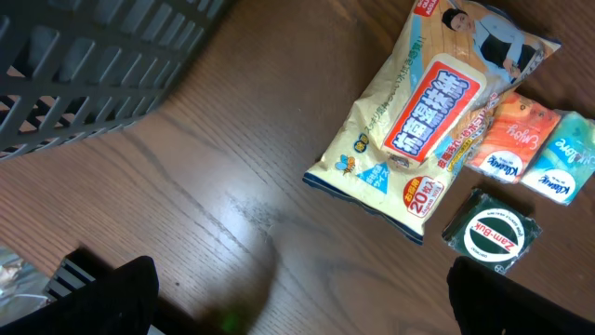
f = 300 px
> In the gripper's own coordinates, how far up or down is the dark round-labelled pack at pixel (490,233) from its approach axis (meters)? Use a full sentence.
In the gripper's own frame, the vertical correction needed to align with the dark round-labelled pack at pixel (490,233) is 0.110 meters down.
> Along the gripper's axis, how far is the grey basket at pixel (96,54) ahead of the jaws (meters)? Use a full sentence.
Moving straight along its axis, the tool tip reaches the level of the grey basket at pixel (96,54) after 0.106 meters.
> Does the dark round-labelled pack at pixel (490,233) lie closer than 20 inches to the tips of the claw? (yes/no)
yes
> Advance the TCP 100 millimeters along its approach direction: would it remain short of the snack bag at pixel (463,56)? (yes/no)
yes
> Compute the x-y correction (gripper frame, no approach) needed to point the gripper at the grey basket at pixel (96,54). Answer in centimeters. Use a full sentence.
The sideways and vertical offset from the gripper's axis to the grey basket at pixel (96,54) is 11.3 centimeters left and 5.6 centimeters up.
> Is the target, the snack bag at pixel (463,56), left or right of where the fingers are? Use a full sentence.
Measured against the claw, the snack bag at pixel (463,56) lies right.
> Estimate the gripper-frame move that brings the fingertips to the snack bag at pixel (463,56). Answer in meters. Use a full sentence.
The hand-frame displacement from the fingertips to the snack bag at pixel (463,56) is 0.131 meters right, 0.047 meters up and 0.183 meters forward.
